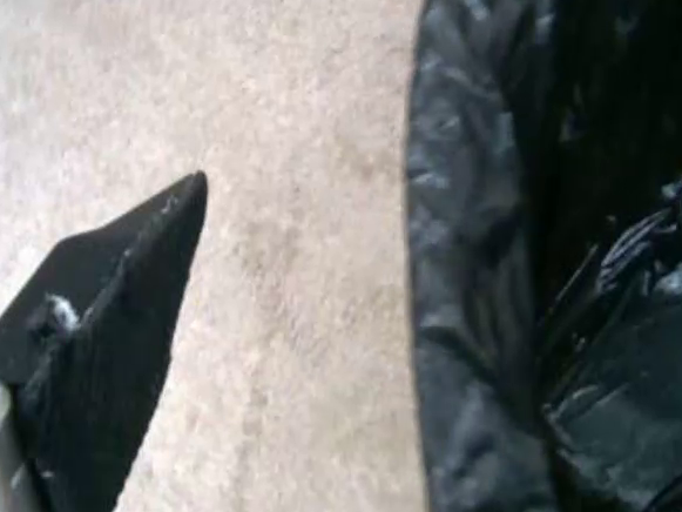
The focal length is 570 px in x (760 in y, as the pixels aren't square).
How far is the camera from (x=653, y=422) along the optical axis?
11.53 inches

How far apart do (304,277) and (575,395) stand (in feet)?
0.527

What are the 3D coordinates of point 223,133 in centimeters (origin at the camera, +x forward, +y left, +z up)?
(39.0, 7.8, 6.2)

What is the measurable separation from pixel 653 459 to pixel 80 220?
1.180ft

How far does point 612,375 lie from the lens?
0.985 ft

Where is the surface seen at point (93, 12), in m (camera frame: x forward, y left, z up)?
(0.439, 0.186, 0.138)

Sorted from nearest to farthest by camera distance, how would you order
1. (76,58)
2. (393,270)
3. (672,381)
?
1. (672,381)
2. (393,270)
3. (76,58)

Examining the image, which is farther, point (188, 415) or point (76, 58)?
point (76, 58)

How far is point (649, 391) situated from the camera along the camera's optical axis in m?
0.295

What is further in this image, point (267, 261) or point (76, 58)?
point (76, 58)

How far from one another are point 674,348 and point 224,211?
26.7 cm

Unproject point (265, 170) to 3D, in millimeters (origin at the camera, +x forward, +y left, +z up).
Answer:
(376, 48, 42)

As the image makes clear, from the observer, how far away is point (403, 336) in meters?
0.333

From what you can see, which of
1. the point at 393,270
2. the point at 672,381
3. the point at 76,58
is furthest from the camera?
the point at 76,58

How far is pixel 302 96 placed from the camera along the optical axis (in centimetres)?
38.7

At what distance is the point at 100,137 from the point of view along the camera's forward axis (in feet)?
1.335

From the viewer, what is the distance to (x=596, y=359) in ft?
0.996

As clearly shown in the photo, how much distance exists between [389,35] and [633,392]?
22.5 centimetres

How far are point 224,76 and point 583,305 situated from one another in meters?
0.259

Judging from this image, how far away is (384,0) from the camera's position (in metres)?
0.397

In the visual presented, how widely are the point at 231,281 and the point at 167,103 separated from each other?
114 mm

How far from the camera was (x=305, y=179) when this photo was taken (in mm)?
370

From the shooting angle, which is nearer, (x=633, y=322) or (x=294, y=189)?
(x=633, y=322)
